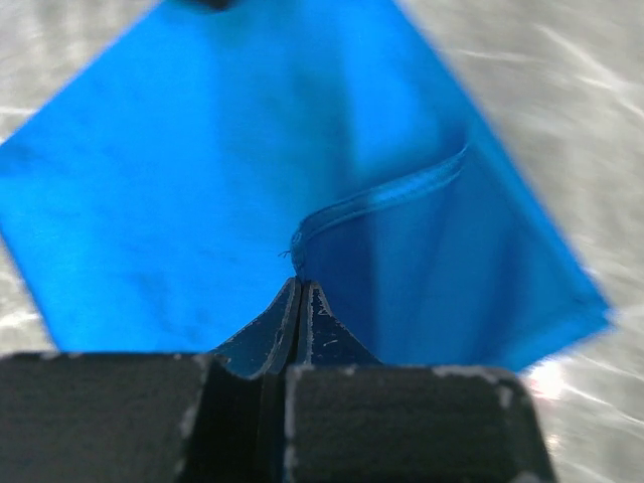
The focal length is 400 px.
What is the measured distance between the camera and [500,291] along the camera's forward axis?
155 mm

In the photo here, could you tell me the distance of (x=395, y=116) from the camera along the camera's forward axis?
17.5 centimetres

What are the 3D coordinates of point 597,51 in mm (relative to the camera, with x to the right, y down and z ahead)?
(113, -79, 160)

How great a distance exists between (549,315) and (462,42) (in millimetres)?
121

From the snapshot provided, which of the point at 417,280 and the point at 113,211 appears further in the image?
the point at 113,211

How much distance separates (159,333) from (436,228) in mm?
148

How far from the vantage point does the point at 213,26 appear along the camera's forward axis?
7.60 inches

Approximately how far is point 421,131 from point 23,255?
224mm

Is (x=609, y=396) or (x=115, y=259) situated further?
(x=115, y=259)

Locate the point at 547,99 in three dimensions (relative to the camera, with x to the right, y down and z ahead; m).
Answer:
(0.096, -0.061, 0.164)

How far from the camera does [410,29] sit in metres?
0.17

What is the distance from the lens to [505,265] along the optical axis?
0.509 feet

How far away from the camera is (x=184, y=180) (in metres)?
0.20

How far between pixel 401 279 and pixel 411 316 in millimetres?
15

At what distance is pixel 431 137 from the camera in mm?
171

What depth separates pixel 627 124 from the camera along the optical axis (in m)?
0.16

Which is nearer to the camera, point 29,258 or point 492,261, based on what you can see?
point 492,261

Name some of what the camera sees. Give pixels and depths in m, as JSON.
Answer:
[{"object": "napkin", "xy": [151, 181], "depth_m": 0.205}]
